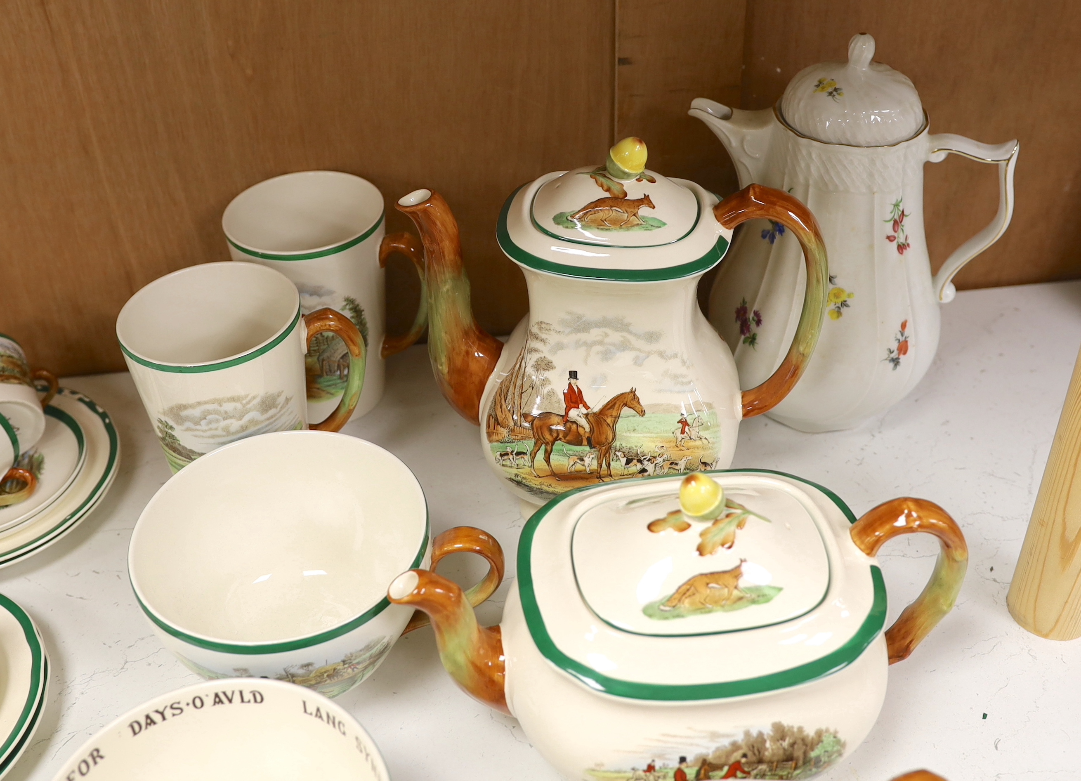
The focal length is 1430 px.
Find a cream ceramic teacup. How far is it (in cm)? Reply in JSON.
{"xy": [290, 558], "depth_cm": 69.1}
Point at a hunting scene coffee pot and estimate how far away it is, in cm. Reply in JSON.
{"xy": [605, 326], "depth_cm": 64.3}
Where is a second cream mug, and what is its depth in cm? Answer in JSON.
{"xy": [328, 268], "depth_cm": 71.9}
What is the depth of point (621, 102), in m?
0.74
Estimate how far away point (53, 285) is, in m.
0.78
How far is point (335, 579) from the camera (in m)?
0.68
